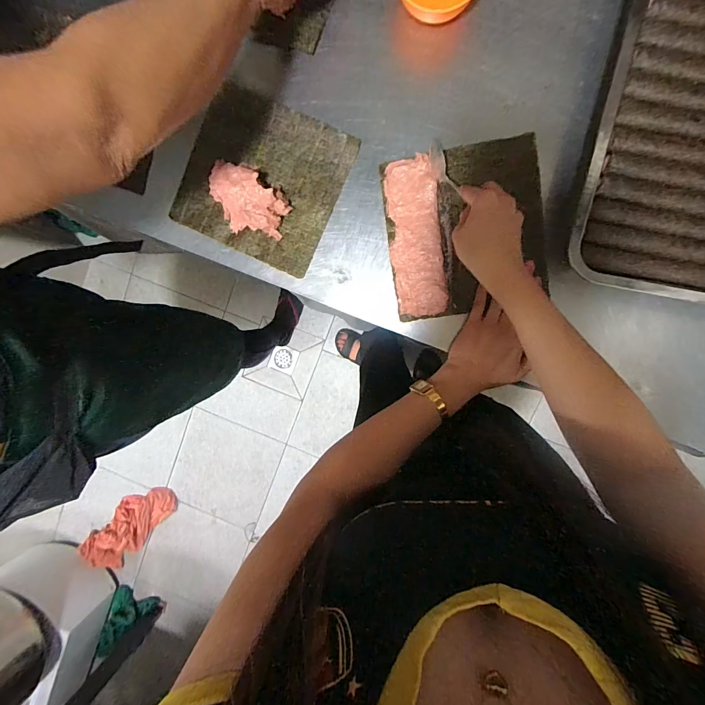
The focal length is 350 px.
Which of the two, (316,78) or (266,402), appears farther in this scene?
(266,402)

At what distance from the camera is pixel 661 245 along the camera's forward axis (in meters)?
0.397

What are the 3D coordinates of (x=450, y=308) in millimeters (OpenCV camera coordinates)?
(125, -56, 447)

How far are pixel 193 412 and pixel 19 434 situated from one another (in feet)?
3.458

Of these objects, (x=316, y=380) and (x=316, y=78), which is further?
(x=316, y=380)

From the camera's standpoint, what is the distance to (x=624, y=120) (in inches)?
15.12

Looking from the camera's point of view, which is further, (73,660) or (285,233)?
(73,660)

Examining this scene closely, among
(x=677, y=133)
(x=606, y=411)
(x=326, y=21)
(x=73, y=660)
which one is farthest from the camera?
(x=73, y=660)

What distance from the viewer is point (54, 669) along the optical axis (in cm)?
124.3

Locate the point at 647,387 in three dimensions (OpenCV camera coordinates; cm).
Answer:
(37.3, 4.4, 44.5)

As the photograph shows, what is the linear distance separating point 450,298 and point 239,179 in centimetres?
29.9

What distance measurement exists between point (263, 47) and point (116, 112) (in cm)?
28.1

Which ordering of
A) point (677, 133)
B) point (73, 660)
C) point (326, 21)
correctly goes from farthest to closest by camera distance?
point (73, 660), point (326, 21), point (677, 133)

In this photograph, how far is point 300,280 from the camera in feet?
1.529

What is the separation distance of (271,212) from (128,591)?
173.8 cm

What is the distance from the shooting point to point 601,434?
0.994ft

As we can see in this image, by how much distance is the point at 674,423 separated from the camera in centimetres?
44.7

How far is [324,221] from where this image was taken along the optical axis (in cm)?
45.6

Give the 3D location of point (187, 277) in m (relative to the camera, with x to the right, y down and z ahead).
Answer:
(-0.614, -0.281, 1.309)

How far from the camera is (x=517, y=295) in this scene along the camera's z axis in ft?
1.141

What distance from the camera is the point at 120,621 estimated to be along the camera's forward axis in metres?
1.426

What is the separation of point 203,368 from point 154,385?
12.9cm

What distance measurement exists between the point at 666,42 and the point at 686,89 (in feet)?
0.177
